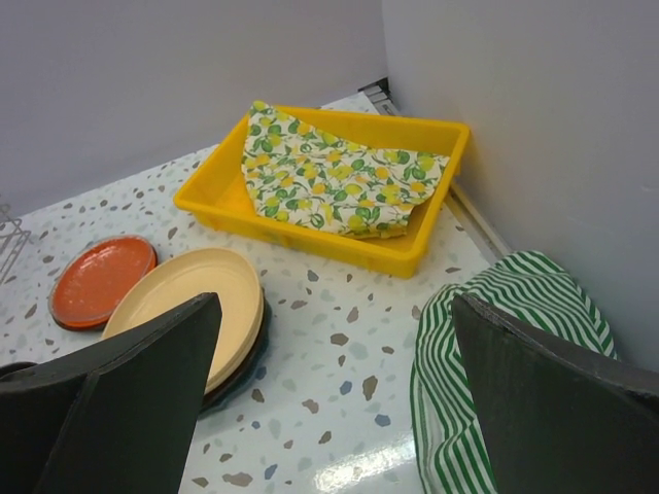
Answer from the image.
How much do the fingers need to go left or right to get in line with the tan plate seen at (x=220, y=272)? Estimate: 14.2 centimeters to the left.
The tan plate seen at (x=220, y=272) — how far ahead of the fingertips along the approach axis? Around 21.8 centimeters to go.
